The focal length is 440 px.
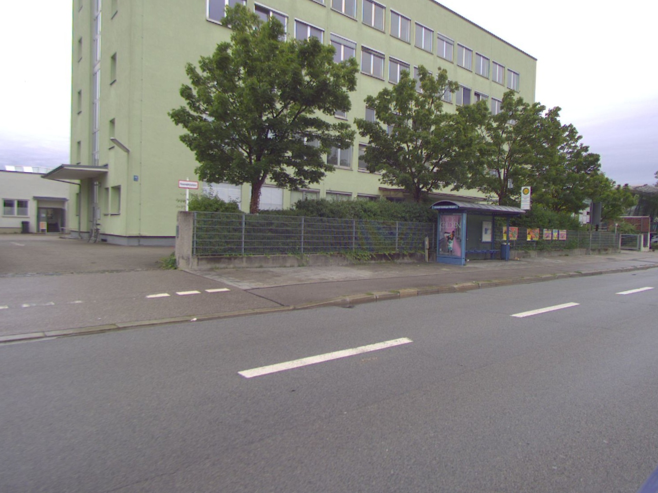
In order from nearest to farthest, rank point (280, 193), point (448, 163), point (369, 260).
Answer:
point (369, 260) < point (448, 163) < point (280, 193)

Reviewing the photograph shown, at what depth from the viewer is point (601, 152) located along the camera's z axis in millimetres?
30618

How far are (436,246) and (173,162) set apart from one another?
532 inches

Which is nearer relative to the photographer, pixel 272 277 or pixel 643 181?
pixel 272 277

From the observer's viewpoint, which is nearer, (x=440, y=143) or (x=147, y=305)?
(x=147, y=305)

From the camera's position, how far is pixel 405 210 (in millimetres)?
19170

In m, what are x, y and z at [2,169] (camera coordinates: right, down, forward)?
(-27.89, -6.34, 37.51)

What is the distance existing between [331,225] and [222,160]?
178 inches

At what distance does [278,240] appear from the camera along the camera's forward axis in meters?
15.2

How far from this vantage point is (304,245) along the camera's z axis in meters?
15.6

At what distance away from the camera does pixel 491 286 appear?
13525mm

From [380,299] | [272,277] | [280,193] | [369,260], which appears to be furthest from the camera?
[280,193]

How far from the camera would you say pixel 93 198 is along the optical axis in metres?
27.3

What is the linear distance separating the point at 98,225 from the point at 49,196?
19305mm

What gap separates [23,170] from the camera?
38.4m

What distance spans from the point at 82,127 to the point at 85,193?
4.40 metres

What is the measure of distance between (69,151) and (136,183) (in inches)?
581

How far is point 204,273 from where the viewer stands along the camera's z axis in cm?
1203

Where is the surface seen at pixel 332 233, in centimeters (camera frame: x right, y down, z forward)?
(12, -45, 1640)

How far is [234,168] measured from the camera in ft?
47.6

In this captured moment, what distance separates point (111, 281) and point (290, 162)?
22.3ft

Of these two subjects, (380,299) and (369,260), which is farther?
(369,260)

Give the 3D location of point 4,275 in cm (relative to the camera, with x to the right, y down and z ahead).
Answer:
(-730, 63, 993)
